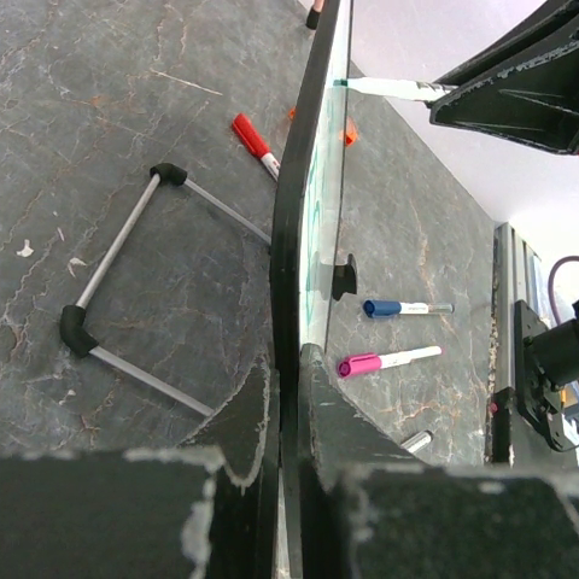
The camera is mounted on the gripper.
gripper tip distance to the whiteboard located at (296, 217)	54 mm
